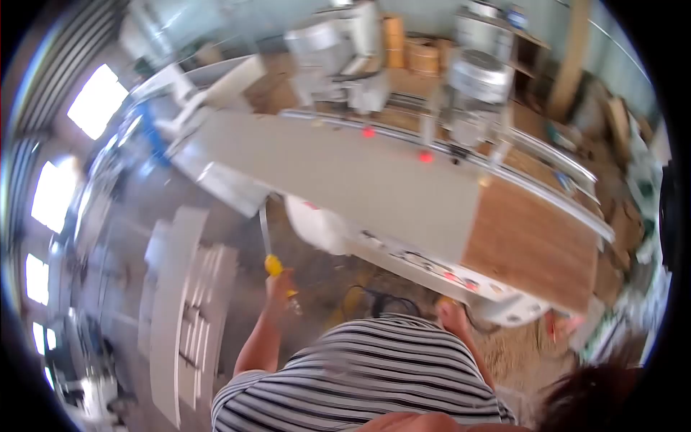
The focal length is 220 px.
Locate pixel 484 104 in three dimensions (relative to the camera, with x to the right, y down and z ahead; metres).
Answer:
(0.328, -0.255, 0.376)

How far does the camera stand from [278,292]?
51.8 cm

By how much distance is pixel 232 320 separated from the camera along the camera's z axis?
4.392 feet

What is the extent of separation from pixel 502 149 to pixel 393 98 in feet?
1.839

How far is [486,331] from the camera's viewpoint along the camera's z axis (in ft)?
3.335

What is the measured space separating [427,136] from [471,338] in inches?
48.30

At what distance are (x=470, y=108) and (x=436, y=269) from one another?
559 millimetres

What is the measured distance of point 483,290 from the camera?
65.9cm

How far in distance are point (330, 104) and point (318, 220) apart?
1.518ft

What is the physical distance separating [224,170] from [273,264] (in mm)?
925

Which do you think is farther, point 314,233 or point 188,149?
point 188,149

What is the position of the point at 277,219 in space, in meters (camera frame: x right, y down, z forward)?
(-0.470, 0.029, 1.602)

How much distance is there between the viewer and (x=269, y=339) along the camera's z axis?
424 millimetres

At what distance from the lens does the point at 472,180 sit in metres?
0.640

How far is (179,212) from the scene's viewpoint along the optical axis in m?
1.241

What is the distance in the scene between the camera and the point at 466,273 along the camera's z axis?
66.0 centimetres

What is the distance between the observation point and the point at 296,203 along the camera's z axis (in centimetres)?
89.5

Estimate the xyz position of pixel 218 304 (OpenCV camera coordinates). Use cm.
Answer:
(-78.1, 56.4, 117.3)

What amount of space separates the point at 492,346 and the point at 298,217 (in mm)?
1393
